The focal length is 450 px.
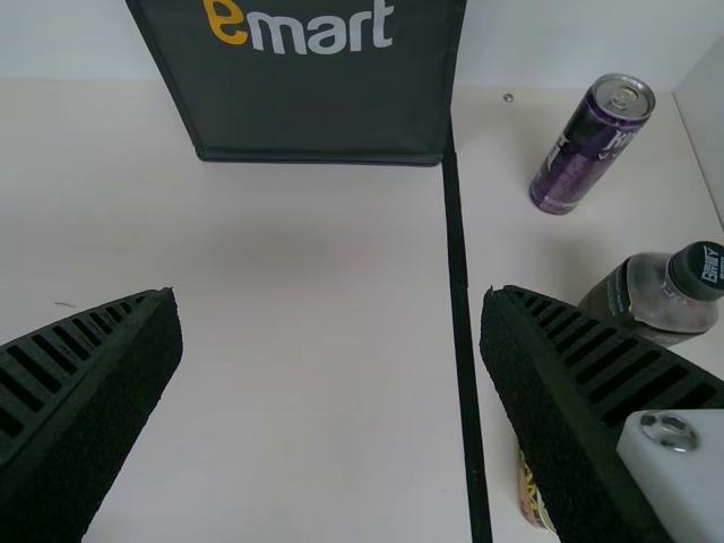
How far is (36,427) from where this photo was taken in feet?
0.221

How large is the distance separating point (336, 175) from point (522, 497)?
379 millimetres

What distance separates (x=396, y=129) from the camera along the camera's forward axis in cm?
47.6

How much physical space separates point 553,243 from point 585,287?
5.8 cm

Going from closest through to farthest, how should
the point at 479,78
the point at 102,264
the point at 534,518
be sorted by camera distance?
the point at 534,518, the point at 102,264, the point at 479,78

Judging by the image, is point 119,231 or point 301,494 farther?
point 119,231

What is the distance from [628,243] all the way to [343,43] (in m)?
0.375

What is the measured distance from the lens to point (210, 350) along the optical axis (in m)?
0.436

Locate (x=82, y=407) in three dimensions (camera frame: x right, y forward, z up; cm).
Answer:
(-4.6, 7.2, -2.3)

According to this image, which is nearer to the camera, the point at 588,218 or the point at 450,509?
the point at 450,509

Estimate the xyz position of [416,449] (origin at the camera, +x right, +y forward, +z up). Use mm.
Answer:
(49, 402, -162)

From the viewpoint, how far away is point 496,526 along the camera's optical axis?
0.377 meters

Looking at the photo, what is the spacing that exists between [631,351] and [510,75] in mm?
582

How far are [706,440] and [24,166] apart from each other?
2.187 ft

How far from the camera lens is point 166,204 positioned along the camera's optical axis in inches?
19.94

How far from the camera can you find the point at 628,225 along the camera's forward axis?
1.656ft

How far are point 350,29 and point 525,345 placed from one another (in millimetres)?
331

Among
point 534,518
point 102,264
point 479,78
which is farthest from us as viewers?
point 479,78

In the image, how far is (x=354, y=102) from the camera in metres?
0.432

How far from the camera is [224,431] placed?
0.405 metres

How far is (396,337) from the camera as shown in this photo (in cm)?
44.5

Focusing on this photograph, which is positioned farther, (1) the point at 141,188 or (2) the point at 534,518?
(1) the point at 141,188

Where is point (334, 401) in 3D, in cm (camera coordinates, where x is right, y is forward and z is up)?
(-2.7, 41.8, -12.3)
